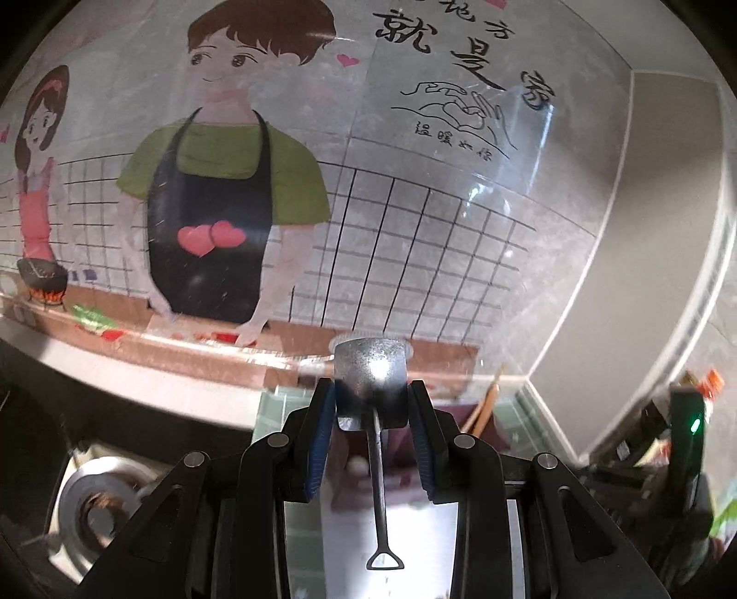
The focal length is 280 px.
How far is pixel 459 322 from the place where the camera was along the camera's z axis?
0.383 m

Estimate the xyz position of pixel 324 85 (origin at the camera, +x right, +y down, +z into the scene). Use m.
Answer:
(-0.045, -0.222, 0.210)

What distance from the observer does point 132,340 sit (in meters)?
0.313

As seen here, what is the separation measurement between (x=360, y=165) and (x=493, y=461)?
0.276m

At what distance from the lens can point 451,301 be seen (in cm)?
36.2

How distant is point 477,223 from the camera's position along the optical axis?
0.309 metres

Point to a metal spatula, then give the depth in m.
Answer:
[371,368], 0.120 m

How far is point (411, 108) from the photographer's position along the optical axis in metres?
0.233

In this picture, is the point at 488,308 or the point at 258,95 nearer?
the point at 258,95

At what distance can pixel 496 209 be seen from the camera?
0.989 ft

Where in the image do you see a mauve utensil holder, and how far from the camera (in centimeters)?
(488, 428), 29.6 centimeters

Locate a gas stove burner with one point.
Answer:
[96, 502]

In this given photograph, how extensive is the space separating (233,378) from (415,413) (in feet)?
1.142

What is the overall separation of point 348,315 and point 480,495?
12.11 inches

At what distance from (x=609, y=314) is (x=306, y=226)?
1.439 ft

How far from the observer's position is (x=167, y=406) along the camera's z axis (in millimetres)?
298

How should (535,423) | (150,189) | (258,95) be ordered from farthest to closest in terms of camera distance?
(535,423)
(150,189)
(258,95)

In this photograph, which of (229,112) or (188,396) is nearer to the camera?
(229,112)

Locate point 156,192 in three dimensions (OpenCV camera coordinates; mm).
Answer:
(-243, -136, 235)

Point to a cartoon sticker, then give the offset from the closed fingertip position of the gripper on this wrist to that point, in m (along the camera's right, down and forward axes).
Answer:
[221, 194], offset (-0.158, -0.160, 0.123)

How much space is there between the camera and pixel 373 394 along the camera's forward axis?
0.118m
